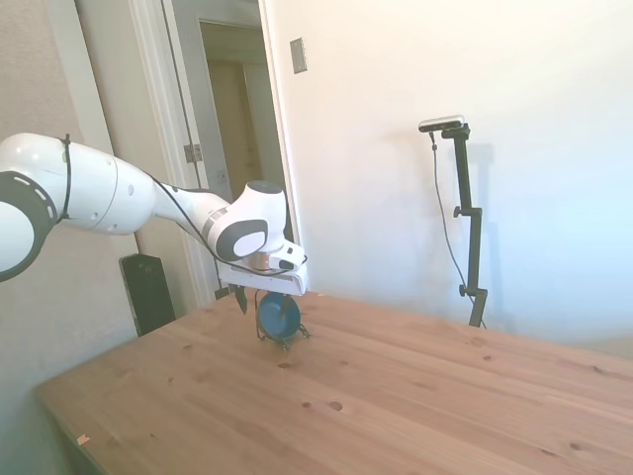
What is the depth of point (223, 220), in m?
0.700
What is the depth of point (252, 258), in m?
0.805
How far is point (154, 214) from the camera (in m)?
0.693
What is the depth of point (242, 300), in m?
0.916
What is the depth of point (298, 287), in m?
0.856
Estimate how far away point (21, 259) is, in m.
0.381
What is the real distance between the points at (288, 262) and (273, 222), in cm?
9.9
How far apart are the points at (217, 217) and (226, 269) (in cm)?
19.2
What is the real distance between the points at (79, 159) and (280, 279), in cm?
47.3
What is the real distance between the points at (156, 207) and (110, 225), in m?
0.172
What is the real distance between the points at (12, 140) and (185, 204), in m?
0.314
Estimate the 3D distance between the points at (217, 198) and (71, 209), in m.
0.311
